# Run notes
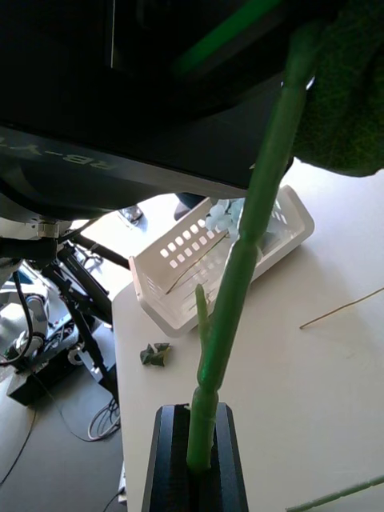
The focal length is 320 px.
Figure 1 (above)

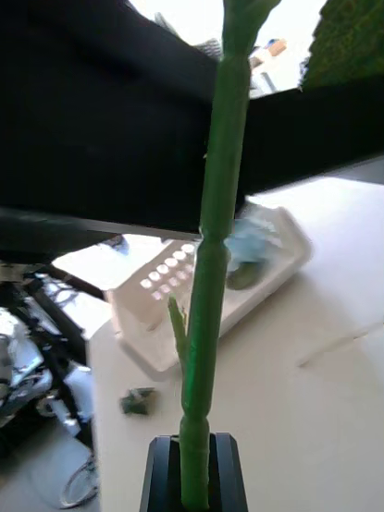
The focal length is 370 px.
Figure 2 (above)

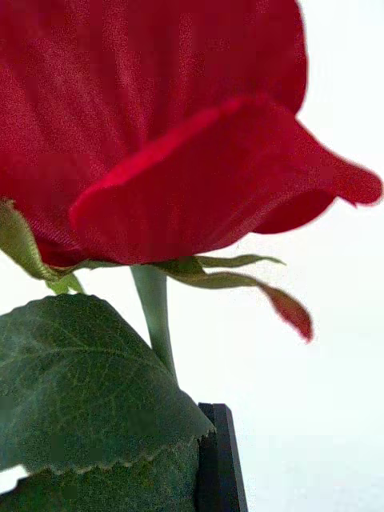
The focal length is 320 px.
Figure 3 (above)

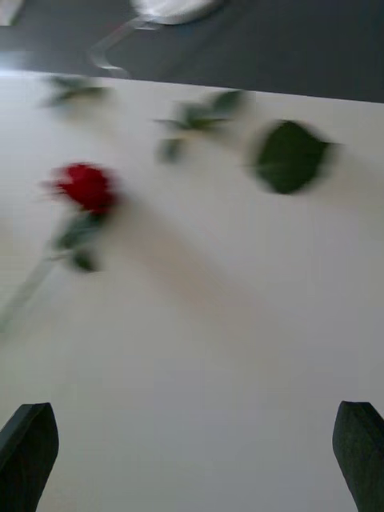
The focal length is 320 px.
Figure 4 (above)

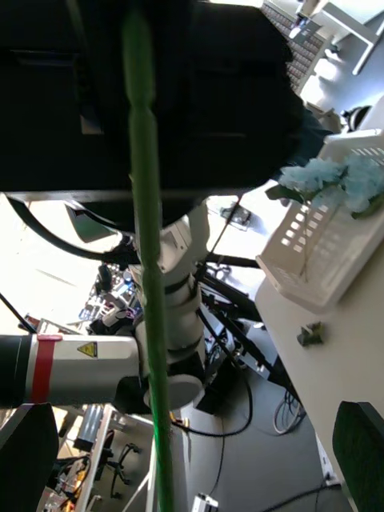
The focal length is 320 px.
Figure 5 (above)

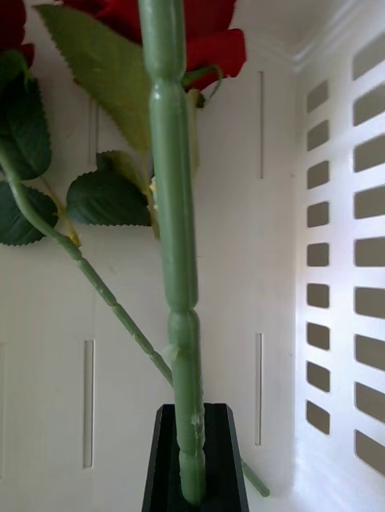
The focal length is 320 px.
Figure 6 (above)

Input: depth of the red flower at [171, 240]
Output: 5 cm
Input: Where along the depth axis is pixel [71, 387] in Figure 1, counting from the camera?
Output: 214 cm
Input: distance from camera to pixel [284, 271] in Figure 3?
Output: 20 cm
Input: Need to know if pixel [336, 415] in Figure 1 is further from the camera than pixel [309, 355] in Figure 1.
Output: No
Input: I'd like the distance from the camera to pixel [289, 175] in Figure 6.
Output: 21 cm
